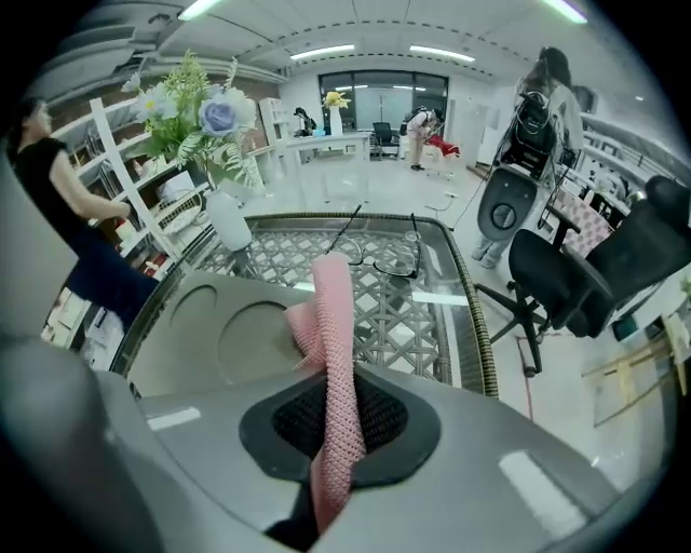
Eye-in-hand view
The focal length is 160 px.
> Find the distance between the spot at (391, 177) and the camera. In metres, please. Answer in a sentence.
The camera is 2.53 metres from the spot at (391, 177).
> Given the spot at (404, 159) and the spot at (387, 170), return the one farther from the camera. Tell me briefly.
The spot at (404, 159).
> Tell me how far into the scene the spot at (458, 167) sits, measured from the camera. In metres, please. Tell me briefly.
Roughly 3.15 metres.
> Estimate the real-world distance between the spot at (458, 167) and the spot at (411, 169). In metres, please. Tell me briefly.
Approximately 1.55 metres.
